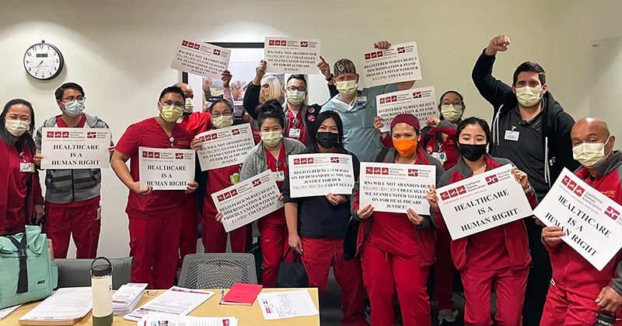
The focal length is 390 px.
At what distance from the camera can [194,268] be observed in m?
2.33

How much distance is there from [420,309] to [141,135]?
238 cm

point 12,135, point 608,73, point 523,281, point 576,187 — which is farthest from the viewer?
point 608,73

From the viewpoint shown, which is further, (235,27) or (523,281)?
(235,27)

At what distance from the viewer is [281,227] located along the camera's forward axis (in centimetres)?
306

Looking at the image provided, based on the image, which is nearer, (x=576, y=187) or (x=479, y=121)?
(x=576, y=187)

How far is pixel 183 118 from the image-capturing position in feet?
12.6

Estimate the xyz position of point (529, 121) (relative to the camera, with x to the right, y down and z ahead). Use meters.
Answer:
(1.47, -0.28, 2.65)

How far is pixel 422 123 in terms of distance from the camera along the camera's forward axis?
3.22 metres

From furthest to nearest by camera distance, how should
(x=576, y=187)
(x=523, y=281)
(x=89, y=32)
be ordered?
1. (x=89, y=32)
2. (x=523, y=281)
3. (x=576, y=187)

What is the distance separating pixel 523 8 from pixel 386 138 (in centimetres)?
283

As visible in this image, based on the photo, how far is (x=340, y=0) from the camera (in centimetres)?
455

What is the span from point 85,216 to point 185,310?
2.01 m

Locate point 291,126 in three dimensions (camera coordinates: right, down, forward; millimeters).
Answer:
(-175, -323, 3473)

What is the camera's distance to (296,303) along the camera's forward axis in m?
1.90

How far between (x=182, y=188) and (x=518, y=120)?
2513mm

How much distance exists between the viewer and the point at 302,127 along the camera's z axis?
3.47m

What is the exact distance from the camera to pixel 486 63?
9.85ft

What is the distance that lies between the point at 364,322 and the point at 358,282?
1.01ft

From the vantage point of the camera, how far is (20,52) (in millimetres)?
4539

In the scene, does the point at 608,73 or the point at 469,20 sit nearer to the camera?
the point at 608,73

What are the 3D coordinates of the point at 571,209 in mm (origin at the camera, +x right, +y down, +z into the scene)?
(1318, 236, 1984)

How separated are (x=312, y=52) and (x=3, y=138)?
250 cm
